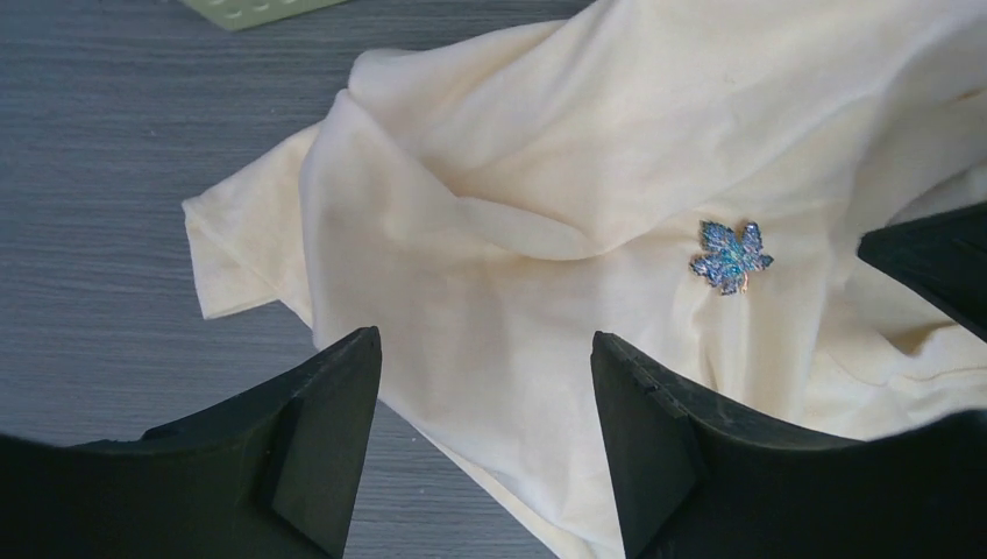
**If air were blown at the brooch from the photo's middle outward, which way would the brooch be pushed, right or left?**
right

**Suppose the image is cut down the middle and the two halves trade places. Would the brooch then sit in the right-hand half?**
no

